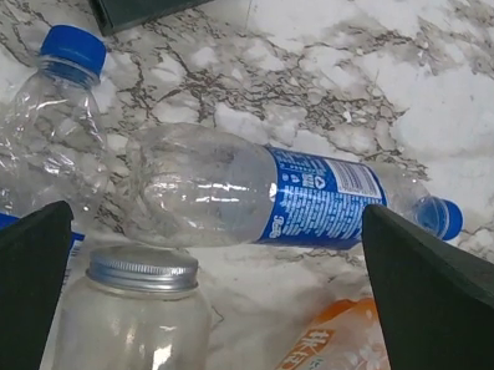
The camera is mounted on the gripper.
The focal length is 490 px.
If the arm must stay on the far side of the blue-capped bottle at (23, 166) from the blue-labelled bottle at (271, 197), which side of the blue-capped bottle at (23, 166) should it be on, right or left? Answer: left
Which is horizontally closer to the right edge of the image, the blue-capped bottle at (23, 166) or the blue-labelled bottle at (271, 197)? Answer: the blue-labelled bottle
